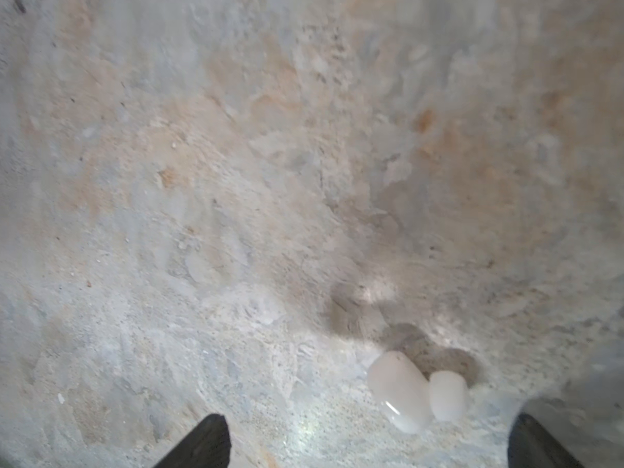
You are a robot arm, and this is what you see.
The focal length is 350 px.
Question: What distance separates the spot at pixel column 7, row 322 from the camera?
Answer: Close to 25.9 cm.

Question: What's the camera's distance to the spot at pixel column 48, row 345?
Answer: About 23.7 cm from the camera.

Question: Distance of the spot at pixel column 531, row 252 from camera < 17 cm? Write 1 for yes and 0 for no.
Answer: 1

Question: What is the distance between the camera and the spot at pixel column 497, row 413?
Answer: Estimated at 8.9 cm.

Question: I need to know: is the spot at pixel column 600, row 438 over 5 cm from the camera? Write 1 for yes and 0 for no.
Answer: 1

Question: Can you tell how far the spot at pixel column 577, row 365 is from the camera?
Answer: Maybe 7.4 cm.

